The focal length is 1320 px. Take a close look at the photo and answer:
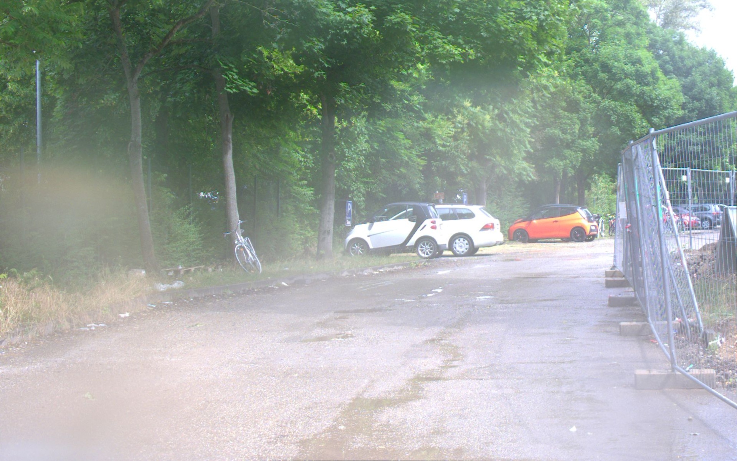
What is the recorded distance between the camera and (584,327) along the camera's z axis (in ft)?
48.5

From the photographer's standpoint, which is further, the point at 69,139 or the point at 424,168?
the point at 424,168

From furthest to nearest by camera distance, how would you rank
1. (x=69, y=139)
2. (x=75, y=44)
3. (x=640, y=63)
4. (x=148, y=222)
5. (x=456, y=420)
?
(x=640, y=63) > (x=69, y=139) > (x=148, y=222) > (x=75, y=44) > (x=456, y=420)

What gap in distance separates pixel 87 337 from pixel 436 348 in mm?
3985

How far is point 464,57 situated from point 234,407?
55.9 feet

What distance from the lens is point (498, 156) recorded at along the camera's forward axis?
156 feet

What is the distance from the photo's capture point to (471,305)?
18116 millimetres

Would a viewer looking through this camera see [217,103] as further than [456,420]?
Yes

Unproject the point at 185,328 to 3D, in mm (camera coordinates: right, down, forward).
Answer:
(-2115, 1196, 15447)

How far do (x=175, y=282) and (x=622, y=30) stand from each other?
47.7m

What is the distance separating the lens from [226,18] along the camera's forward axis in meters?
23.8

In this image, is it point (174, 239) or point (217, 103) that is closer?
point (174, 239)

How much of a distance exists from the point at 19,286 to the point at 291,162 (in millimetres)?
22126

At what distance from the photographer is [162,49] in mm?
21795

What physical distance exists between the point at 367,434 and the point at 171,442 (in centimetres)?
128

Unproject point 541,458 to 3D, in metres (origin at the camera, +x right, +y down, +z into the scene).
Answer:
(1.05, 1.39, 7.88)

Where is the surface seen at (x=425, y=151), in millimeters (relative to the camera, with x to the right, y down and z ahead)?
(1848, -2308, 40877)

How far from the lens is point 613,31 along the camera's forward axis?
66328 millimetres

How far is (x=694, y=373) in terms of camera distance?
398 inches

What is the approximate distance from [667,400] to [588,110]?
52925mm

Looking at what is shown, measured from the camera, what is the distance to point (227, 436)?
8.74m

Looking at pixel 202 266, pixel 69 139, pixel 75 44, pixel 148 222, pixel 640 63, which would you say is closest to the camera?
pixel 75 44

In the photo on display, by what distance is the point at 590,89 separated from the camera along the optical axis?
61.8 metres
